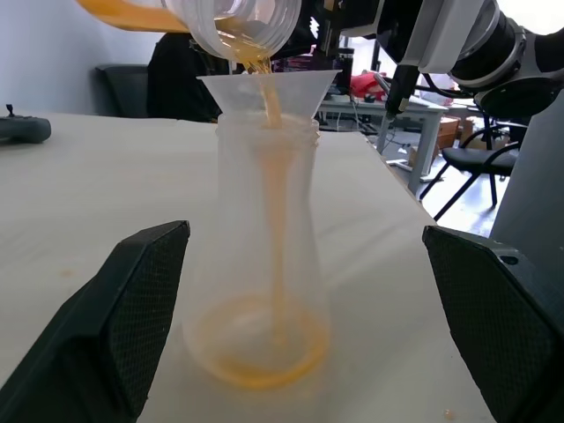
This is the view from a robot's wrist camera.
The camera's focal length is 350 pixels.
Query: Which lies at a shorter distance from the camera: the spot at pixel [460, 21] or the spot at pixel [491, 105]? Reply in plain English.
Result: The spot at pixel [460, 21] is nearer the lens.
Query: Who's farther from the camera here, the spot at pixel [126, 295] or the spot at pixel [395, 201]? Reply in plain English.
Result: The spot at pixel [395, 201] is the farther one.
Query: Which is farther from the spot the photo was taken from, the spot at pixel [376, 33] or the spot at pixel [105, 291]? Reply in plain English.
Result: the spot at pixel [376, 33]
Query: What distance is the spot at pixel [426, 245] from the camera at? Reply in plain English.
Result: Looks like 10.4 cm.
